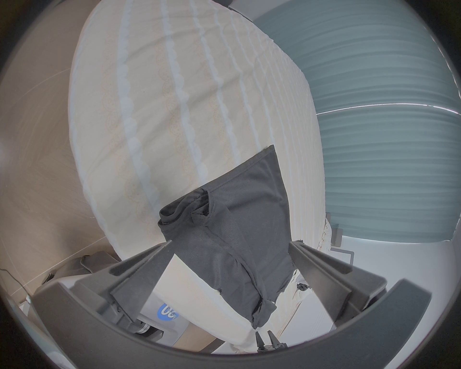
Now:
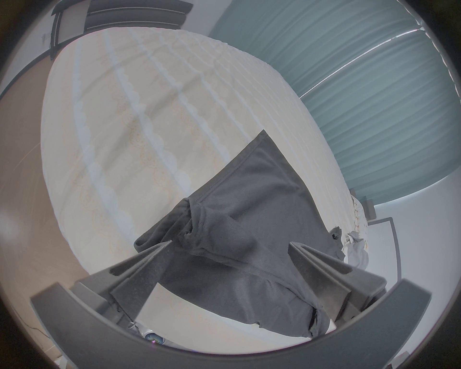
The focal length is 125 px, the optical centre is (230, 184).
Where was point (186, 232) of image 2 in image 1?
[200, 213]
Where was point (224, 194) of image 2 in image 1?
[227, 190]
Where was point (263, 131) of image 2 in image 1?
[272, 146]
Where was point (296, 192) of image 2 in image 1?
[278, 202]
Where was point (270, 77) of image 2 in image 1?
[298, 88]
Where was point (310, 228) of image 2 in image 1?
[279, 233]
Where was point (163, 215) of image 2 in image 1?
[182, 195]
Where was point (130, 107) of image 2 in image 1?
[173, 91]
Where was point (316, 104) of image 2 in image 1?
[329, 126]
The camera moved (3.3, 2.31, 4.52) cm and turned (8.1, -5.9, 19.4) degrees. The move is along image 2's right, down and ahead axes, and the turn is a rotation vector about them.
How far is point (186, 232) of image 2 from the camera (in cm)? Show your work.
Match in image 1: (200, 213)
Lens distortion: small
Corrected for the turn = (200, 213) rotated by (-8.1, 5.9, -19.4) degrees = (227, 238)
Disparity in x = 227 - 186 = 41 px
Pixels from centre = 227 - 230 = -3 px
Depth = (focal length × move right - pixels from centre × move ahead) / disparity = (125 × 3.3 - (-3) × 4.52) / 41 = (412.5 - (-13.56)) / 41 = 426.06 / 41 = 10.4 cm
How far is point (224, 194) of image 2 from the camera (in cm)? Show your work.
Match in image 1: (227, 190)
Lens distortion: small
Corrected for the turn = (227, 190) rotated by (-8.1, 5.9, -19.4) degrees = (245, 206)
Disparity in x = 245 - 224 = 21 px
Pixels from centre = 245 - 230 = 15 px
Depth = (focal length × move right - pixels from centre × move ahead) / disparity = (125 × 3.3 - 15 × 4.52) / 21 = (412.5 - 67.8) / 21 = 344.7 / 21 = 16.4 cm
